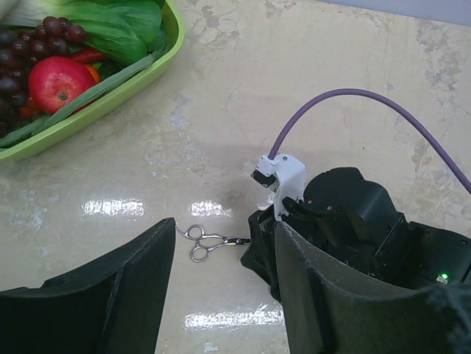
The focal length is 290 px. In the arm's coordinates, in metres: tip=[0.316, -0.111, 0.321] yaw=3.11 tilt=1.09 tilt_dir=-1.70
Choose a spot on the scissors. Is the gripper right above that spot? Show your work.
Scissors: pixel (226, 241)
Spot straight below the gripper: (195, 242)
Offset right in the picture ≈ 0.048 m
Offset up in the picture ≈ 0.001 m
Picture right, in the arm's axes = (cos(yaw), sin(yaw)) = (cos(3.11), sin(3.11)) = (-1.000, 0.032)
Picture up, in the arm's axes = (-sin(yaw), cos(yaw)) = (-0.032, -1.000)
Move = offset right · picture right + offset up · picture up = 0.048 · (-1.000, 0.032) + 0.001 · (-0.032, -1.000) = (-0.048, 0.001) m
Target = tip + move = (0.316, -0.111) + (-0.048, 0.001) = (0.268, -0.110) m
Length of the move = √((-0.048)² + 0.001²) = 0.048 m
Lined up (within 0.02 m)? 0.048 ≥ 0.02, so no
